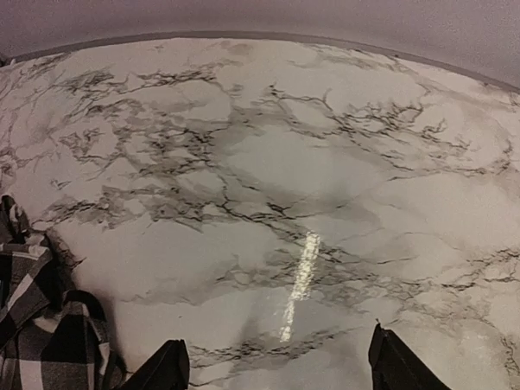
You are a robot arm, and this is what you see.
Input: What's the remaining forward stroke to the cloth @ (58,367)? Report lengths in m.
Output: approx. 0.023 m
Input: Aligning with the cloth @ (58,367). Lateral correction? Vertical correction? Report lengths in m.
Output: 0.146 m to the left, 0.078 m down
